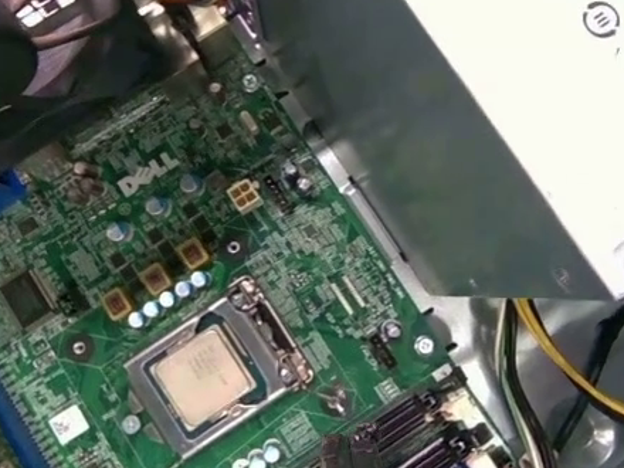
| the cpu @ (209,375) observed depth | 22cm |
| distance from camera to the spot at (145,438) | 23cm |
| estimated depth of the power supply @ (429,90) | 11cm |
